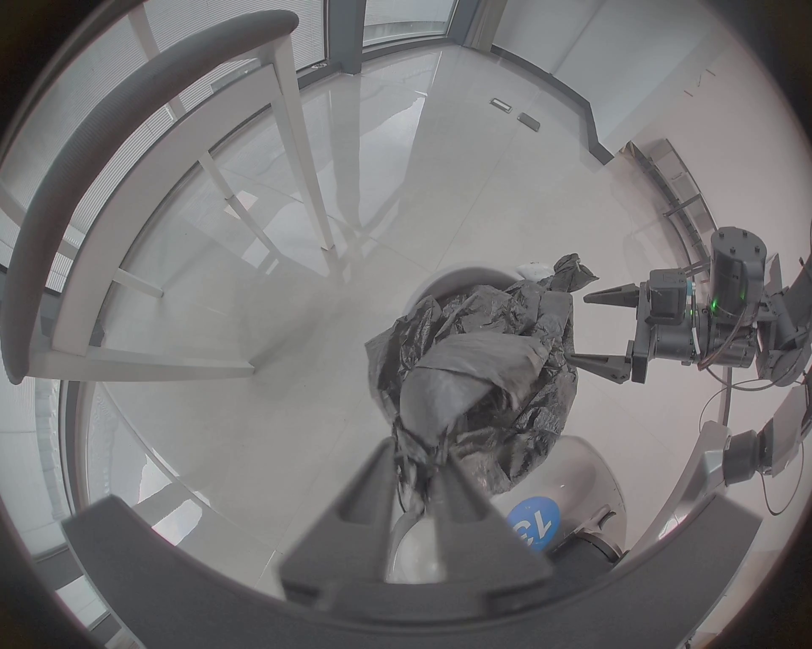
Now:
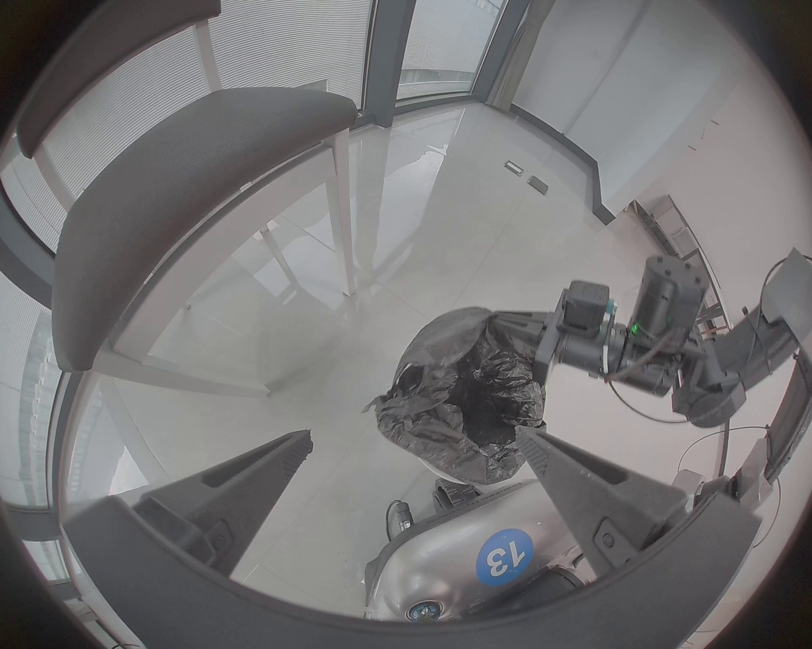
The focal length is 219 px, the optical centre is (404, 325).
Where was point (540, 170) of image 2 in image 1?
[530, 108]
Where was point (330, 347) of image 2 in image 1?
[315, 310]
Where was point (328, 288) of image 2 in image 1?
[305, 246]
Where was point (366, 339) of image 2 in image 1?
[354, 295]
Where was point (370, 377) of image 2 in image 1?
[363, 337]
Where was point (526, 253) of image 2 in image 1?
[523, 191]
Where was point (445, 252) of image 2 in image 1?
[433, 193]
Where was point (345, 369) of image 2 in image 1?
[334, 332]
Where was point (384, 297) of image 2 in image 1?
[369, 248]
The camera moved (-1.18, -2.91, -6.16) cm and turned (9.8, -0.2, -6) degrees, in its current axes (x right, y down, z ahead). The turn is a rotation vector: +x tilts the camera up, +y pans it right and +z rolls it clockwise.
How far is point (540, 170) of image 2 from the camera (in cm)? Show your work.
Match in image 1: (530, 108)
Lens distortion: too large to triangulate
Depth: about 109.3 cm
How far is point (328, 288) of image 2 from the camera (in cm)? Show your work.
Match in image 1: (305, 246)
Lens distortion: too large to triangulate
Depth: about 56.5 cm
